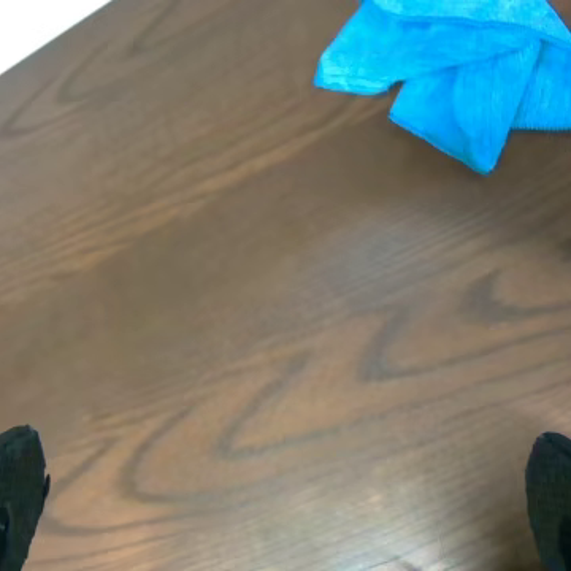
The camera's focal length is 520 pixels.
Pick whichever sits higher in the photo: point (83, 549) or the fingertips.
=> The fingertips are higher in the photo.
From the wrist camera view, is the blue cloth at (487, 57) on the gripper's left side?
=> No
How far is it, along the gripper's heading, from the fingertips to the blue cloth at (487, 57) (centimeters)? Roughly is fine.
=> Still 38 centimeters.
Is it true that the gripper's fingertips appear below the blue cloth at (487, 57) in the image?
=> Yes.
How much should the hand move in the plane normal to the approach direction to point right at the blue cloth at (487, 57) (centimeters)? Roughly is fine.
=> Shift 16 centimeters right and 7 centimeters up.
